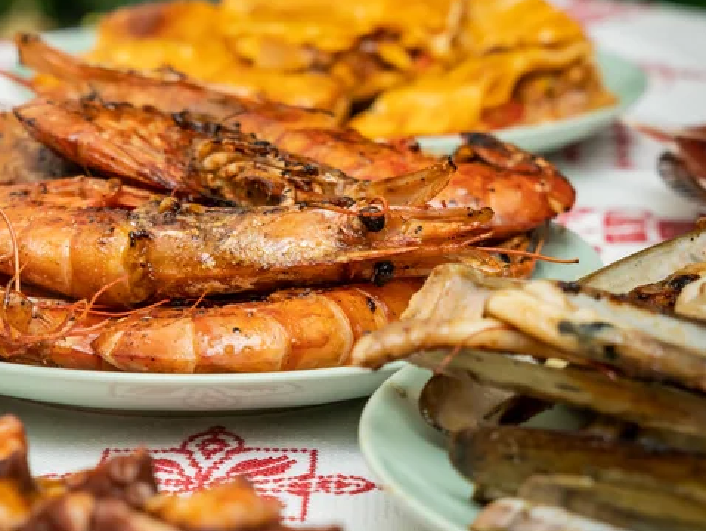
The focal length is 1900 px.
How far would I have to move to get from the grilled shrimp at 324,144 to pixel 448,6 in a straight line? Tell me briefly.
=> Close to 216 millimetres.
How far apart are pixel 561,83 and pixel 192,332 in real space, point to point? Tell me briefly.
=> It comes to 305 millimetres.
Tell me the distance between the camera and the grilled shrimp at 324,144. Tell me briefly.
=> The grilled shrimp at 324,144 sits about 608 millimetres away.
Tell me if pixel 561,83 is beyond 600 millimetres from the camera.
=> Yes.
